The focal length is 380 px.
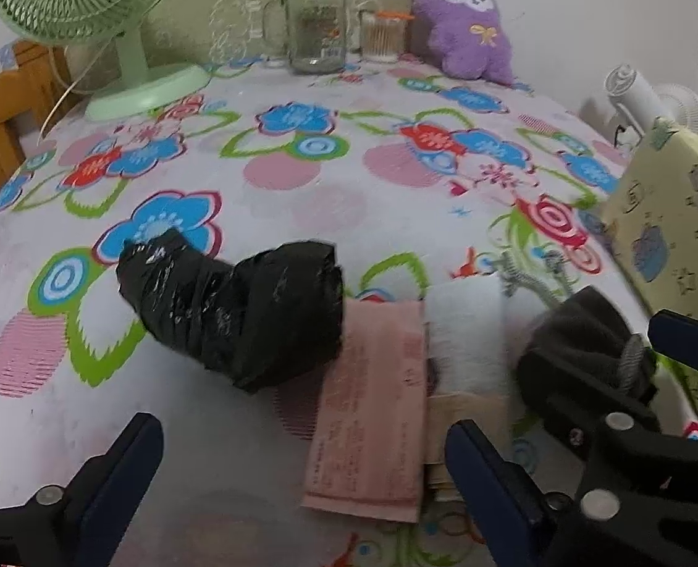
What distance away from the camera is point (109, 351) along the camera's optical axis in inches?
5.86

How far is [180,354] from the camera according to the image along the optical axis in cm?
15.1

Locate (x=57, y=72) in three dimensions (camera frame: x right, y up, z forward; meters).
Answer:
(-0.424, 0.338, 0.383)

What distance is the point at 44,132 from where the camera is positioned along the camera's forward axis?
0.433 m

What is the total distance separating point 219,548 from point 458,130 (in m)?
0.352

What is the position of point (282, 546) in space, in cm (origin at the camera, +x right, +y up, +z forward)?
(-2.0, -8.6, 10.2)

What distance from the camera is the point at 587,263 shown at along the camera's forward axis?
0.208 metres

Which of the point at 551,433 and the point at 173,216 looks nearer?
the point at 551,433

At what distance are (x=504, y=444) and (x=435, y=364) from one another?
0.139 ft

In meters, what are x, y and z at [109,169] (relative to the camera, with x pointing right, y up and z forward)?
(-0.200, 0.103, 0.268)

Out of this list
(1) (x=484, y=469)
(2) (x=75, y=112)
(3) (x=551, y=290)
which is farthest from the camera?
(2) (x=75, y=112)

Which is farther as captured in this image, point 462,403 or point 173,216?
point 173,216

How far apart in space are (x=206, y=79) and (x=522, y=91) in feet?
1.442

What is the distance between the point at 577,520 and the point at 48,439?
0.600 feet

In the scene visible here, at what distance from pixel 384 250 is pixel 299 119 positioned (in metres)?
0.189

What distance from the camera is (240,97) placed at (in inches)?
14.64

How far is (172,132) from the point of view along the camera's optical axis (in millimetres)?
311

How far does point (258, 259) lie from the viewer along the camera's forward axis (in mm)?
132

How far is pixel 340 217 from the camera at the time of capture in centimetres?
22.0

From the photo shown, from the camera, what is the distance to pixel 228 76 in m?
0.443

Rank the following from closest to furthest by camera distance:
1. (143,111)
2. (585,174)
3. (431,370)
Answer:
1. (431,370)
2. (585,174)
3. (143,111)

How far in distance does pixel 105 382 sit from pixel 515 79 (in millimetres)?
654

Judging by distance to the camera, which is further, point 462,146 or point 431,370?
point 462,146
